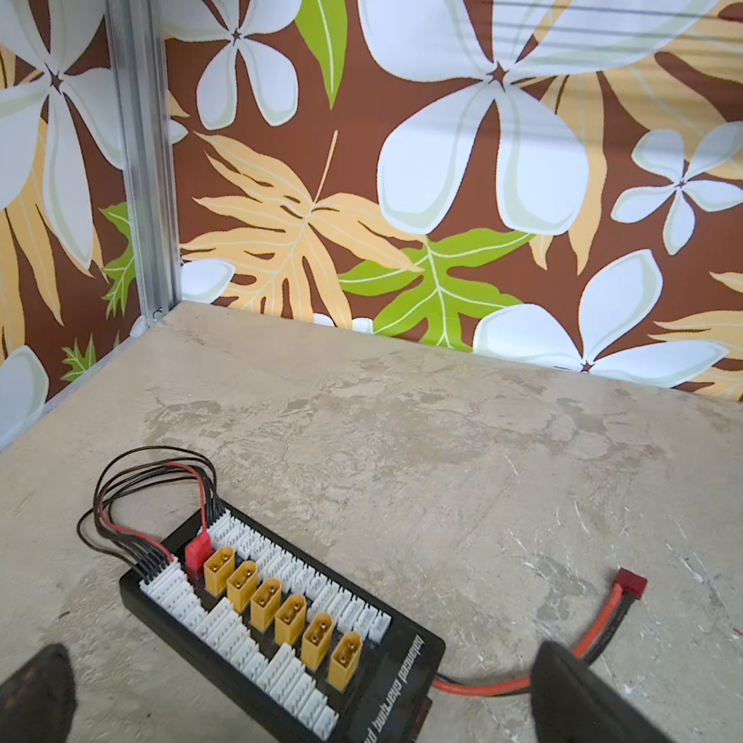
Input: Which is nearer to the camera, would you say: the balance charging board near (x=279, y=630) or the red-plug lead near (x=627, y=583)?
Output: balance charging board
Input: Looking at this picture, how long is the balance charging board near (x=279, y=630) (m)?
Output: 0.138
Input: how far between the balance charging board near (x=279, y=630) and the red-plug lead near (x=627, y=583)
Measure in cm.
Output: 18.9
